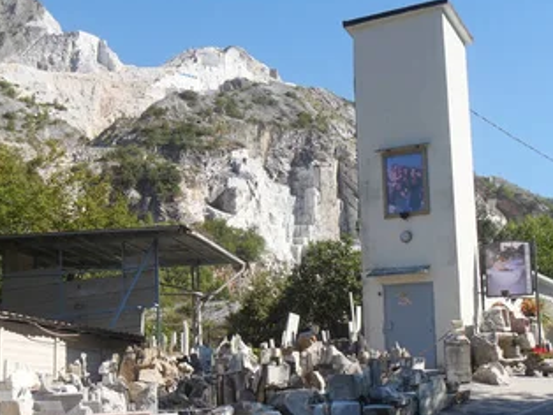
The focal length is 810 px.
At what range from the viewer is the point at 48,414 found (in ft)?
40.9

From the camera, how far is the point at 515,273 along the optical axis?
25.9m

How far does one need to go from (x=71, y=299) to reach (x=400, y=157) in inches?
449

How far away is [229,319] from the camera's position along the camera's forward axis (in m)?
46.6

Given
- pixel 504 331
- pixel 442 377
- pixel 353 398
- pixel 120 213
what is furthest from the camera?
pixel 120 213

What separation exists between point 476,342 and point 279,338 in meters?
21.1

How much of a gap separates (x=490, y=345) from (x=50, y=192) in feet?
75.2

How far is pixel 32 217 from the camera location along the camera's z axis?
1392 inches

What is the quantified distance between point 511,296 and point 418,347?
3.43 meters

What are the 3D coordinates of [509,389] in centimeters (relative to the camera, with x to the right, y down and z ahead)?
(551, 432, 1921)

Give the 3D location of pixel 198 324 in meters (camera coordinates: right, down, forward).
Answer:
(-2.55, 3.81, 26.05)

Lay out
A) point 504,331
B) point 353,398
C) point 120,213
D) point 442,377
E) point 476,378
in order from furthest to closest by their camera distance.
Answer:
point 120,213
point 504,331
point 476,378
point 442,377
point 353,398

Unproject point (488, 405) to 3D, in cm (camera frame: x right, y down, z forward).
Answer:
(431, 403, 1648)

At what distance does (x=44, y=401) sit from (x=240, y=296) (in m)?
36.7

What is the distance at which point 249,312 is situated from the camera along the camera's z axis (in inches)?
1789

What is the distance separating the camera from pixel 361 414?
13758 millimetres

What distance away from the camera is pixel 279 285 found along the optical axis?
47.1m

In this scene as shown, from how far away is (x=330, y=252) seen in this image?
45.9 meters

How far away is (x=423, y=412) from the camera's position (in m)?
15.0

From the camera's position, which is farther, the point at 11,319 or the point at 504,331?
the point at 504,331

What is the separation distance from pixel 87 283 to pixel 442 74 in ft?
43.1

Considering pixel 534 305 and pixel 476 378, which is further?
pixel 534 305

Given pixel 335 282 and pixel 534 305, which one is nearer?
pixel 534 305
